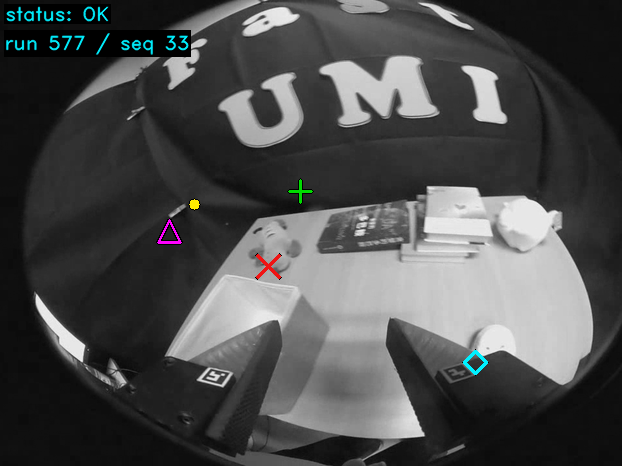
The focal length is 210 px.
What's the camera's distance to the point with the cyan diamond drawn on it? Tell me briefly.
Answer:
It's 5.5 cm away.
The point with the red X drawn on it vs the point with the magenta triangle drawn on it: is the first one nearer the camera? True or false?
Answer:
True
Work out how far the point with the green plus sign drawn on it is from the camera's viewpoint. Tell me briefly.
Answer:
Roughly 90.2 cm.
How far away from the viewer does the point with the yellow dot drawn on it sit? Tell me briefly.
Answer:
Roughly 101.9 cm.
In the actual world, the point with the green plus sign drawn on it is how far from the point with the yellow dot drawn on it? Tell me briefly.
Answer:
Around 59.9 cm.
